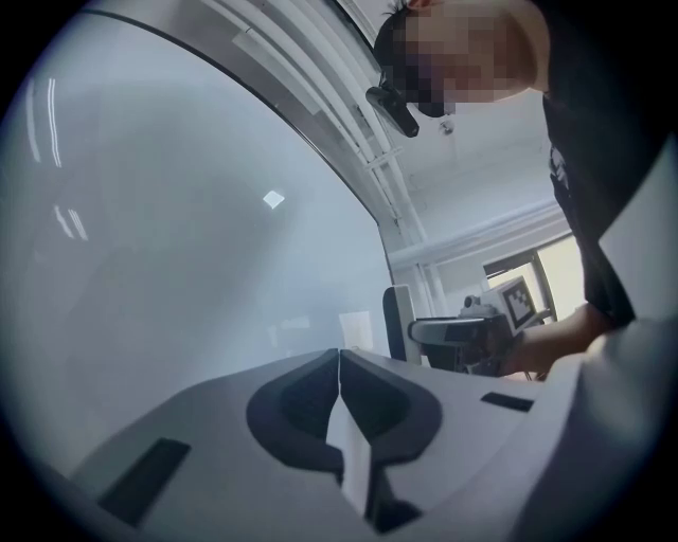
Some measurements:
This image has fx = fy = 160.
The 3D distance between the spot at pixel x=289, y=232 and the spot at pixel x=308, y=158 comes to 8.5 inches.
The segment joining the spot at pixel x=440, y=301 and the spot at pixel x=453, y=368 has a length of 73.2 inches.
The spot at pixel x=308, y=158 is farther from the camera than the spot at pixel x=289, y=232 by 4.2 inches.
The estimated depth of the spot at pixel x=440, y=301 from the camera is 68.1 inches.
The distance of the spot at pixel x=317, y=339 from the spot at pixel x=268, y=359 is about 2.4 inches.
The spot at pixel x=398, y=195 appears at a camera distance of 80.6 inches.
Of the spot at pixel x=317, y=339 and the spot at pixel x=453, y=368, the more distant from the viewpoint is the spot at pixel x=453, y=368.
